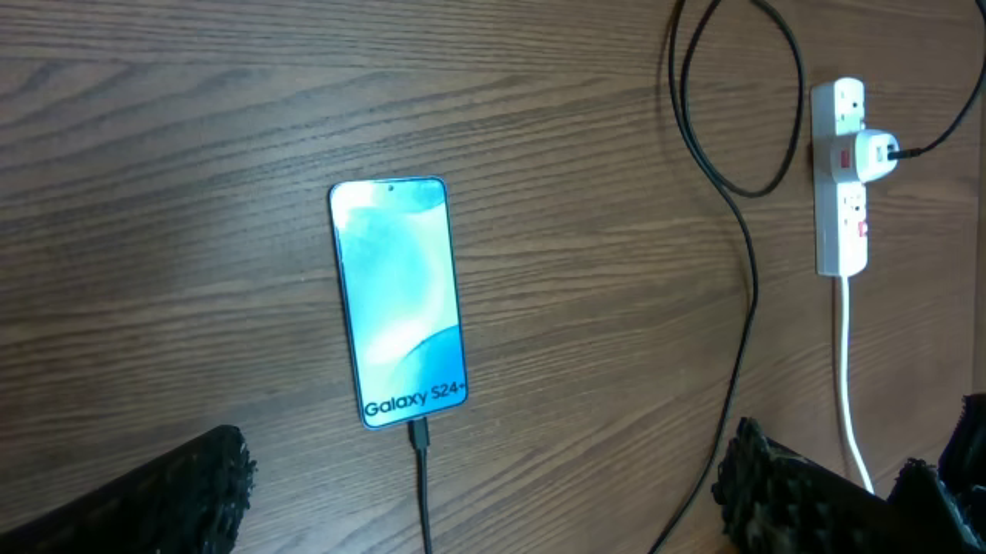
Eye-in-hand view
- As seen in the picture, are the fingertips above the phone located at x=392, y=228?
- No.
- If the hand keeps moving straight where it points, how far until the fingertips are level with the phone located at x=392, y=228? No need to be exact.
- Approx. 23cm.
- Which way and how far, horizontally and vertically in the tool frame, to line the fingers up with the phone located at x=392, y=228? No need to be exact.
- Aligning the claw with the phone located at x=392, y=228 in the gripper frame takes 6cm to the left and 4cm down.
